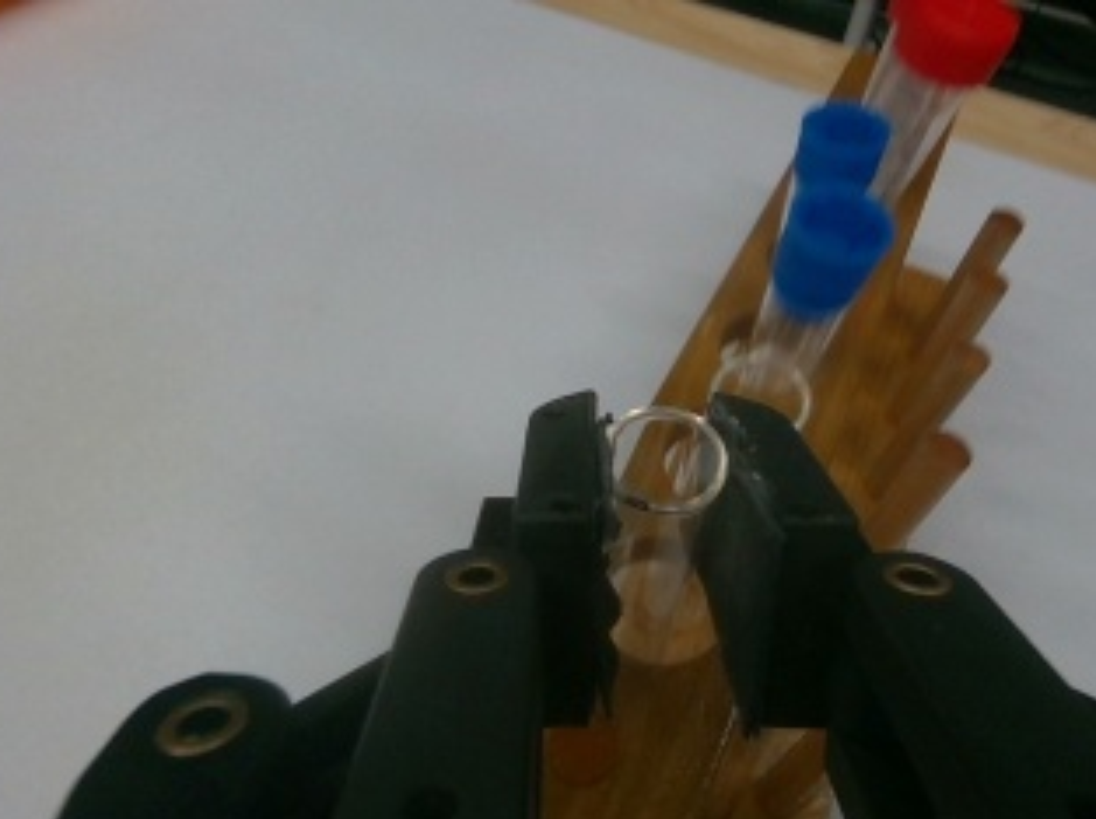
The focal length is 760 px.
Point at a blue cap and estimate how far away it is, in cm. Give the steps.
Pixel: (838, 229)
Endpoints: (809, 318), (853, 189)
Size in pixels = √((853 − 809)² + (318 − 189)²) = 136 px
Real size ≈ 2.3 cm
Depth = focal length × real size ÷ size in pixels = 760 × 2.3 ÷ 136 = 12.9 cm
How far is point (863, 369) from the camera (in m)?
0.25
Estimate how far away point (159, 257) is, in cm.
28.9
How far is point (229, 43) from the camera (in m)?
0.39
